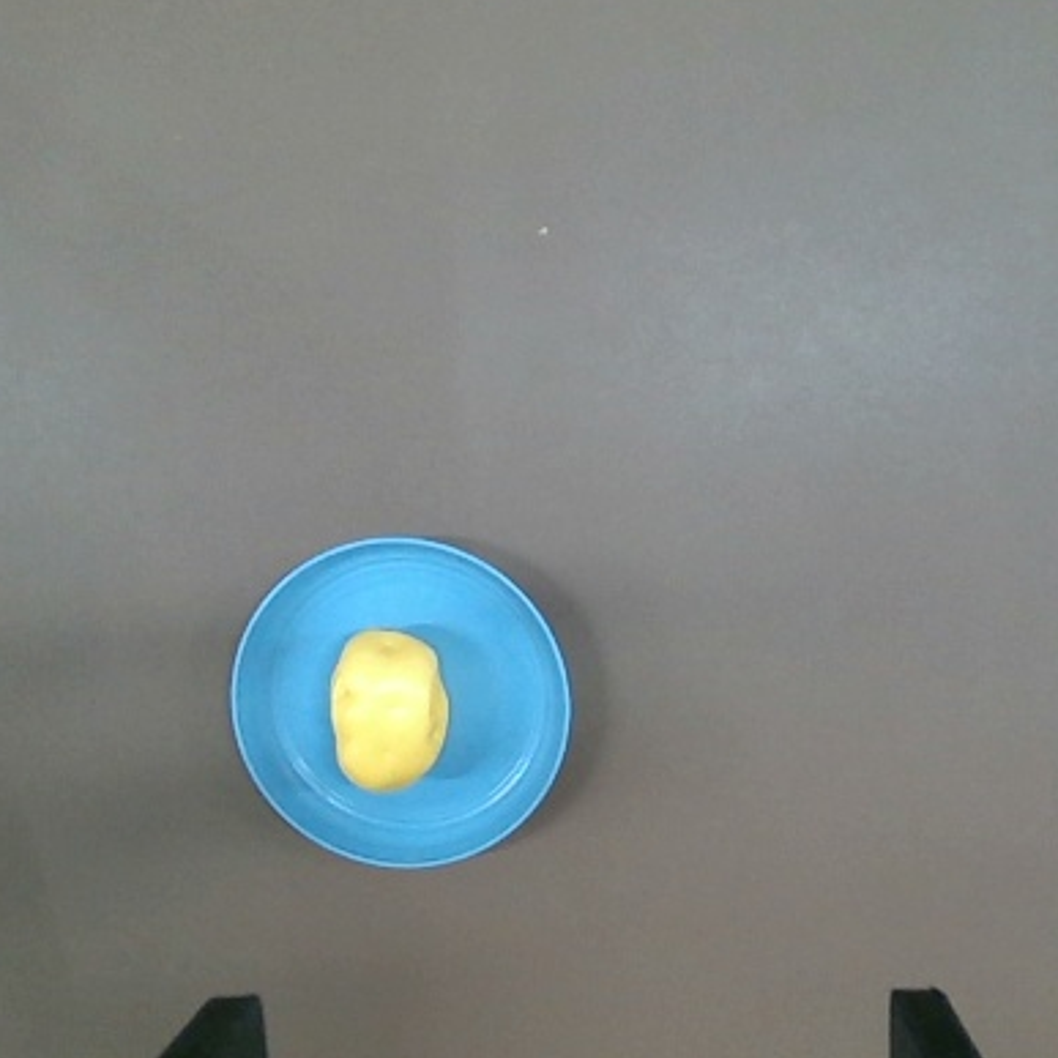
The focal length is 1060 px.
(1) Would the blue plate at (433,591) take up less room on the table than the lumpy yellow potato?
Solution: No
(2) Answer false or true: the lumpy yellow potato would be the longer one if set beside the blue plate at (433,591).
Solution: False
